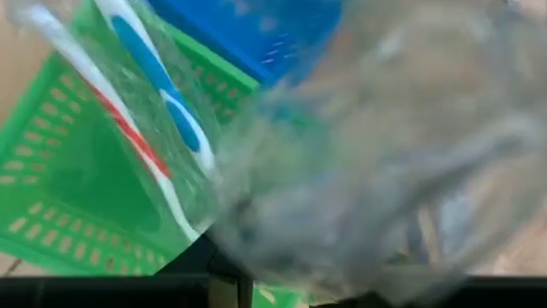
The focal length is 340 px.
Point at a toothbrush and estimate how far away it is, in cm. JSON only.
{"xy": [37, 15], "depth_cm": 11.9}
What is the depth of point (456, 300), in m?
0.04
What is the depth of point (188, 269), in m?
0.06
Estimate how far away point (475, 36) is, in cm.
29.1
